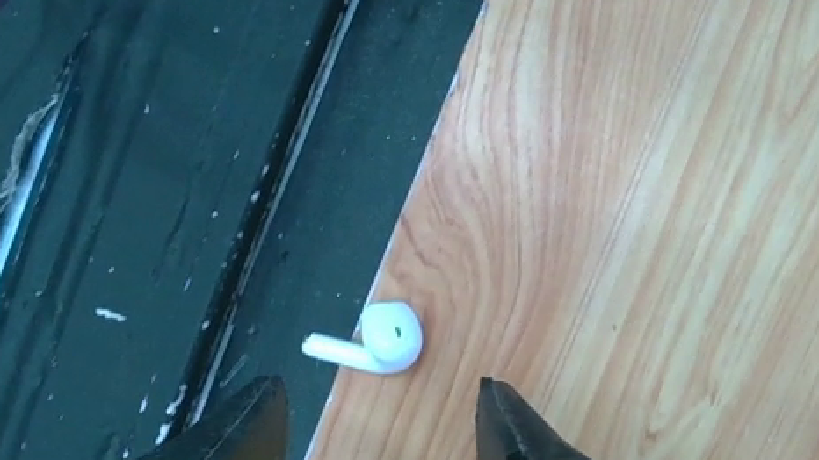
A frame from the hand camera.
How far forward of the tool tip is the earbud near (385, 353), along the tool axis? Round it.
~0.03m
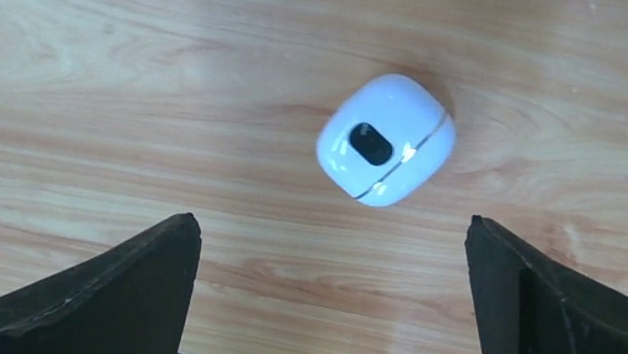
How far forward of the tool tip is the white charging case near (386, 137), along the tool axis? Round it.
~0.06m
